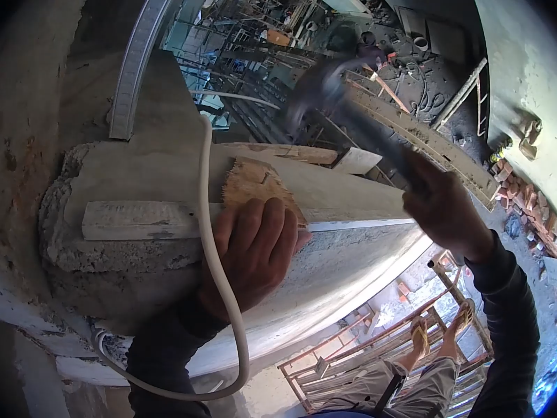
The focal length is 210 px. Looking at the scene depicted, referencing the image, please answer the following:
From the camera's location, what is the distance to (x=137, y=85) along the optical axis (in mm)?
207

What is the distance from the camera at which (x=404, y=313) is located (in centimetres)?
229.3

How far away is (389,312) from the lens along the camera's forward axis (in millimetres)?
2480

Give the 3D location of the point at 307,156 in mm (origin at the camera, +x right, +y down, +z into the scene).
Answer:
(97, -175, 695)

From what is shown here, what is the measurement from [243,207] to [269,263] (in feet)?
0.181

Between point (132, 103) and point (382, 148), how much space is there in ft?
1.065

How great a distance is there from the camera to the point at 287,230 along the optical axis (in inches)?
7.71

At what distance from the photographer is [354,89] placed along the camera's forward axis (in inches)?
44.71

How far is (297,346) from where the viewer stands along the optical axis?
8.115ft

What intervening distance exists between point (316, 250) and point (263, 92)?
224.6 centimetres

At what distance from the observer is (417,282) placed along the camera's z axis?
2.263 meters

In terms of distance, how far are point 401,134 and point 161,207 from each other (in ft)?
3.843

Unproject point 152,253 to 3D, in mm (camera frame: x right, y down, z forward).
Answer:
(-113, 39, 166)

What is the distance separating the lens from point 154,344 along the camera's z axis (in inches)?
8.93

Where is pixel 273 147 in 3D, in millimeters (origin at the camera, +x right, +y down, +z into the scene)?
(-14, -172, 586)

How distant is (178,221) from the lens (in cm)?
16.6

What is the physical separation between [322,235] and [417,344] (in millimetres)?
1029
